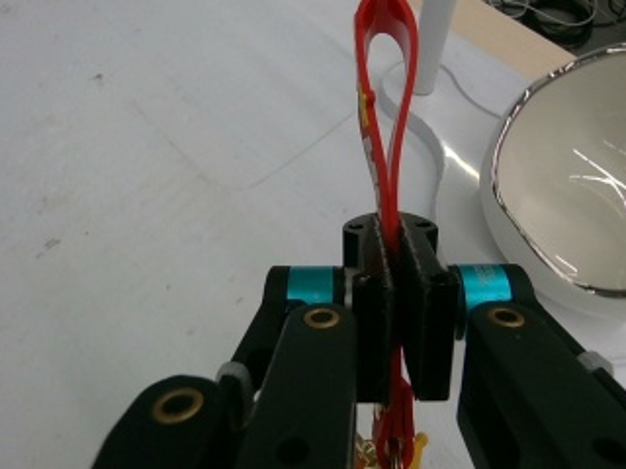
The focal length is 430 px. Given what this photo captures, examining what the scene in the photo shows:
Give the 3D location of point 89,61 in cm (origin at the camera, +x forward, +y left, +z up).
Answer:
(34.9, 17.8, 13.8)

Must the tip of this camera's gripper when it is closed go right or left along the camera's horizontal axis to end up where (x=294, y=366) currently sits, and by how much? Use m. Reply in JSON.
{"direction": "left", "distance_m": 0.019}

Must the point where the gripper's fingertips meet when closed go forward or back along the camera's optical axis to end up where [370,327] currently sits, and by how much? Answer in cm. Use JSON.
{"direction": "back", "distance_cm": 2.9}

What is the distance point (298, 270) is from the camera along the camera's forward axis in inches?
3.62

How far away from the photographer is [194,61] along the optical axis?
345mm

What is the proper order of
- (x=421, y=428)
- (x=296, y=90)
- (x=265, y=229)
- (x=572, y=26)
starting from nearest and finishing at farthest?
(x=421, y=428) → (x=265, y=229) → (x=296, y=90) → (x=572, y=26)

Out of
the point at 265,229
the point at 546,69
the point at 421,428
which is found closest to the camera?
the point at 421,428

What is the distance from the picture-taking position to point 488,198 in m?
0.211

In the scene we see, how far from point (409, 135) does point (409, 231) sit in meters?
0.220

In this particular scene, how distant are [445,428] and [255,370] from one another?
0.181 m

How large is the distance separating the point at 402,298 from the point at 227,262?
18.7 cm

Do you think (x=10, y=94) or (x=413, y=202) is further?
(x=10, y=94)

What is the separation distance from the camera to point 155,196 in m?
0.289

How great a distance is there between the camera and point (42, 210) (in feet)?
0.943

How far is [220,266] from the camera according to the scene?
26.4 centimetres

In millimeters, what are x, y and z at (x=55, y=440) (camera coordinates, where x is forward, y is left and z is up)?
(224, 130, -105)

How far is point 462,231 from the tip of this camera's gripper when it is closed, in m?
0.162

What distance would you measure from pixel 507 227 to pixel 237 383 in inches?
6.72

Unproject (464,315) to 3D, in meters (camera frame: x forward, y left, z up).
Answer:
(0.080, -0.029, -0.016)

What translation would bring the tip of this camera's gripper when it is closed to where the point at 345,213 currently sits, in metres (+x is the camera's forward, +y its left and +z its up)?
(0.166, -0.005, 0.020)

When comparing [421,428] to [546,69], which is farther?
[546,69]

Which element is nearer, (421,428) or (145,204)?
(421,428)

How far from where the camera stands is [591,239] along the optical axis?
248mm

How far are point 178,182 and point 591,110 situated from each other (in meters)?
0.254

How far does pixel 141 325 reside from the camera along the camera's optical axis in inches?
9.82

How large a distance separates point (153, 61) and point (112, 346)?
0.741ft

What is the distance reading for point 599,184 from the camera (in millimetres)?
248
